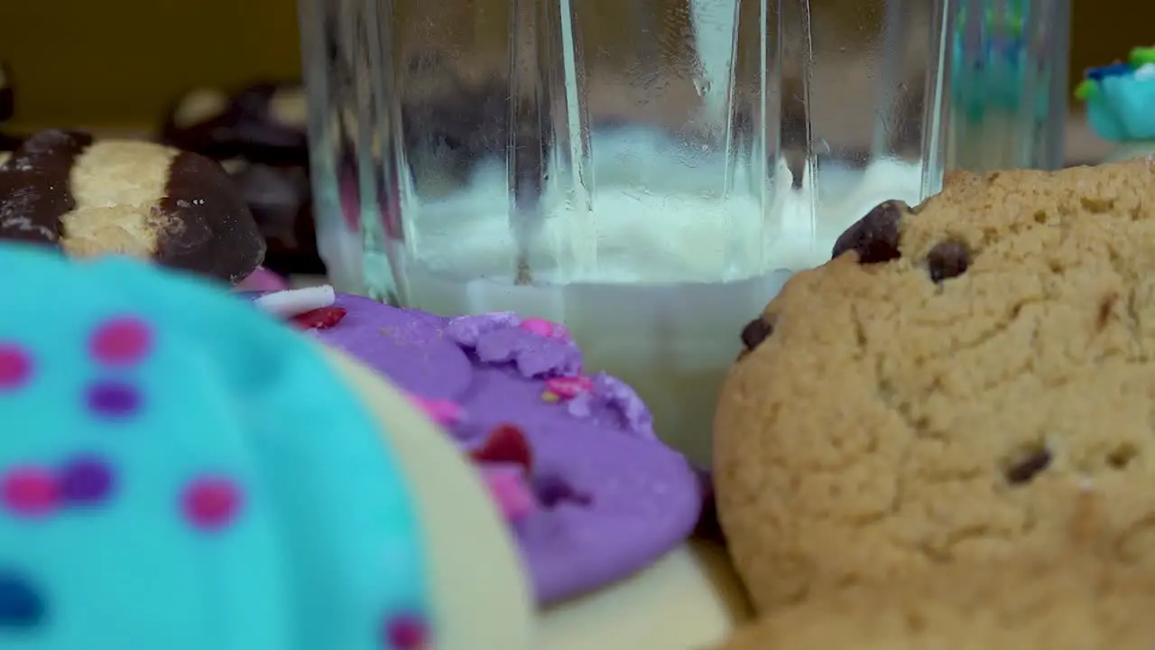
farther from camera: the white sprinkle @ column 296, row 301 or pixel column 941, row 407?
the white sprinkle @ column 296, row 301
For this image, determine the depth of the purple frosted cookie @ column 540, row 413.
8.5 in
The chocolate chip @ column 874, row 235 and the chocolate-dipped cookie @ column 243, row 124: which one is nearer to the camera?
the chocolate chip
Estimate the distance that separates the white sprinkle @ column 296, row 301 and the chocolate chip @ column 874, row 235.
3.0 in
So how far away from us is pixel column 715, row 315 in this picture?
10.0 in
